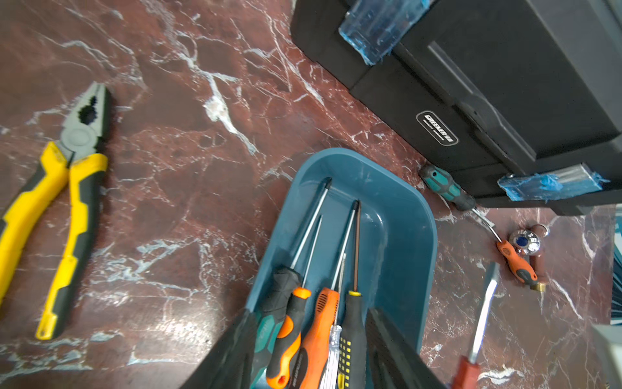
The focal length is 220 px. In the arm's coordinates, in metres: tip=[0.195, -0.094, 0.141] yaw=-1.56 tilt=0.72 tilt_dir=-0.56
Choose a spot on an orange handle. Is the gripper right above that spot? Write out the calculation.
Orange handle: pixel (521, 268)
Where the gripper would land: (253, 264)
Gap right in the image ~ 0.422 m
Gap up in the image ~ -0.034 m
Image right, in the arm's axes = (cos(yaw), sin(yaw)) = (cos(-1.56), sin(-1.56)) = (0.011, -1.000)
Image up, in the arm's axes = (-sin(yaw), cos(yaw)) = (1.000, 0.011)
Move = gap right * image right + gap up * image up = 0.422 * (0.011, -1.000) + (-0.034) * (1.000, 0.011) = (-0.029, -0.422) m
Goal = tip + move = (0.195, -0.094) + (-0.029, -0.422) = (0.166, -0.516) m
Distance to move = sqrt((-0.029)**2 + (-0.422)**2) = 0.423 m
Lined up (within 0.02 m)? 0.423 >= 0.02, so no
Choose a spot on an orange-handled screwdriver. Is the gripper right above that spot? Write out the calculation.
Orange-handled screwdriver: pixel (279, 369)
Where the gripper would land: (253, 264)
Gap right in the image ~ 0.019 m
Gap up in the image ~ -0.079 m
Image right, in the arm's axes = (cos(yaw), sin(yaw)) = (cos(-1.56), sin(-1.56)) = (0.011, -1.000)
Image up, in the arm's axes = (-sin(yaw), cos(yaw)) = (1.000, 0.011)
Move = gap right * image right + gap up * image up = 0.019 * (0.011, -1.000) + (-0.079) * (1.000, 0.011) = (-0.079, -0.020) m
Goal = tip + move = (0.195, -0.094) + (-0.079, -0.020) = (0.116, -0.114) m
Distance to move = sqrt((-0.079)**2 + (-0.020)**2) = 0.081 m
Lined up (within 0.02 m)? 0.081 >= 0.02, so no
